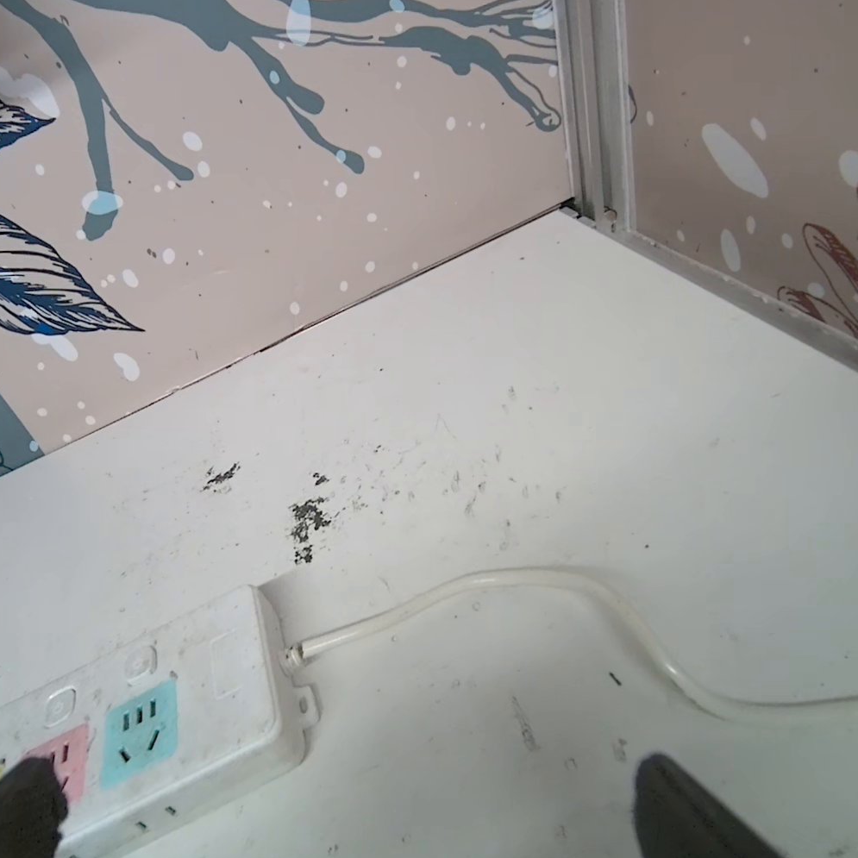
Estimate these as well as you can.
[request] Left or right: where is the long power strip relative to the jaws? Tell me briefly.
[reply] My answer: left.
[request] how far forward must the claw go to be level with the long power strip
Answer in cm. Tell me briefly.
[reply] Approx. 10.8 centimeters.
